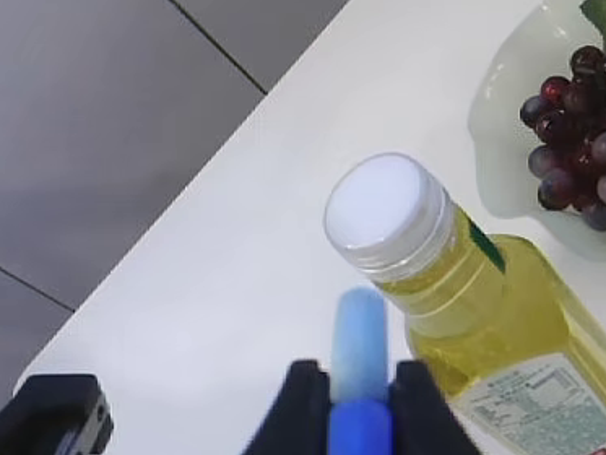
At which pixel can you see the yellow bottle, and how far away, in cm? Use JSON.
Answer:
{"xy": [510, 337], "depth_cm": 27.9}

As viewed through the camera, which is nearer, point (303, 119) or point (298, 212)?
point (298, 212)

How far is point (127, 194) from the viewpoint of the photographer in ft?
3.61

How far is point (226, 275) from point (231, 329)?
0.05m

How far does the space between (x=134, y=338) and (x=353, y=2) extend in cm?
36.0

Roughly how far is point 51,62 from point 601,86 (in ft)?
2.42

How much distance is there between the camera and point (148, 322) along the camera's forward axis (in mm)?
673

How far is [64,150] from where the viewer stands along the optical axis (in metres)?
1.03

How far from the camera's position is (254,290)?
0.61 metres

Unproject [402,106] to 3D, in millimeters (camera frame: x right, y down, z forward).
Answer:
(77, -94, 610)

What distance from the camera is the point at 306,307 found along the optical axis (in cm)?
55.9

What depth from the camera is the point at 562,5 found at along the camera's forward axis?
0.48m

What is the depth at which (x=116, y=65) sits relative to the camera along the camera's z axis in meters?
1.02

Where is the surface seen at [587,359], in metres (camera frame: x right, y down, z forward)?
(0.107, 0.050, 0.295)

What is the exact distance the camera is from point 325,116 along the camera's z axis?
2.197 ft

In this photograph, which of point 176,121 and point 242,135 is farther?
point 176,121

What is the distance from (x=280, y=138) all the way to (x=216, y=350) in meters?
0.20

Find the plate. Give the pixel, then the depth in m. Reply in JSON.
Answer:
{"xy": [493, 125], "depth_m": 0.466}

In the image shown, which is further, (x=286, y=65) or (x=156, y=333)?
(x=286, y=65)
